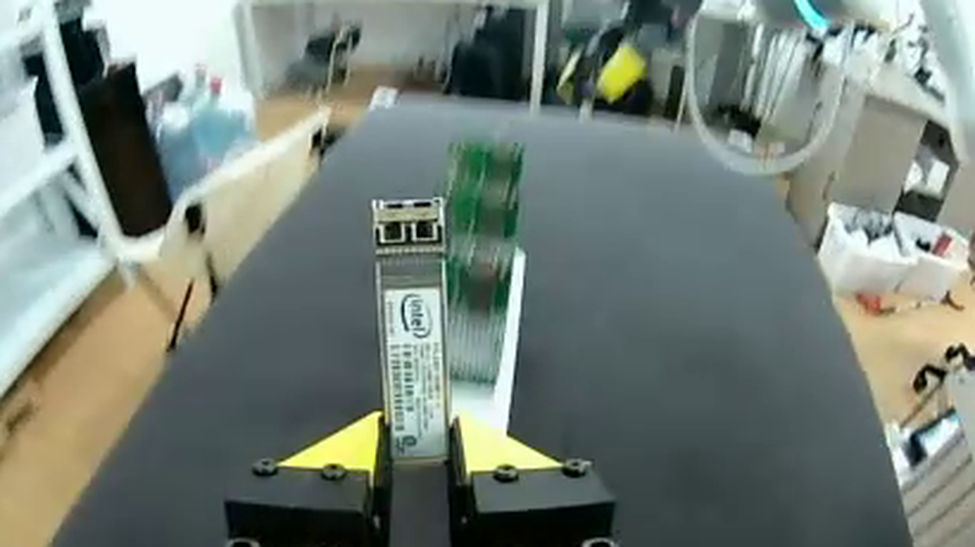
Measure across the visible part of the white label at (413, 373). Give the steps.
Real size ~ 1.3 cm
Opposite edges: (385, 374), (445, 372)
Size in the image = sqrt((445 - 385)**2 + (374 - 372)**2) = 60 px
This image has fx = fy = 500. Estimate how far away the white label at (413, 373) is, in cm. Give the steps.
Depth = focal length * real size / size in the image = 500 * 1.3 / 60 = 10.8 cm
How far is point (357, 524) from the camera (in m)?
0.069
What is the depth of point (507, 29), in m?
2.402
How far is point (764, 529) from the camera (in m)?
0.255
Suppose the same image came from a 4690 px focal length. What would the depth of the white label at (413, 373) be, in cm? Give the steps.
Depth = focal length * real size / size in the image = 4690 * 1.3 / 60 = 101.6 cm
